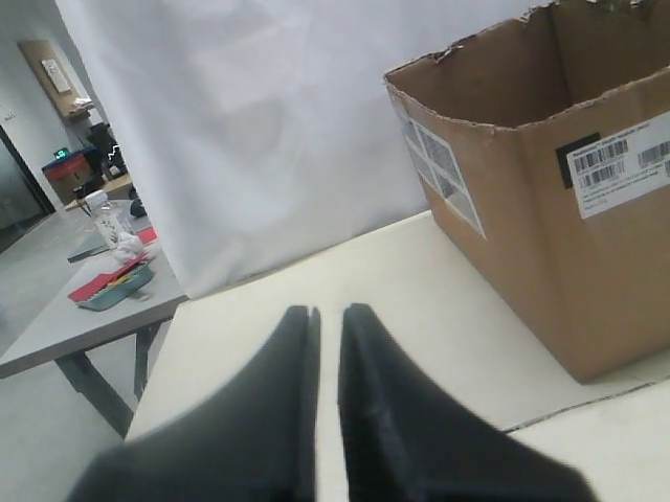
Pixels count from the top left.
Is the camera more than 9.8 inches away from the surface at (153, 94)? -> Yes.
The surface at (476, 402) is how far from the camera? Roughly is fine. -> Close to 15 inches.
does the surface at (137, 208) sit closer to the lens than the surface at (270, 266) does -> No.
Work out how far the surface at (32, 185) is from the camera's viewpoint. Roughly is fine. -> The surface at (32, 185) sits about 174 inches away.
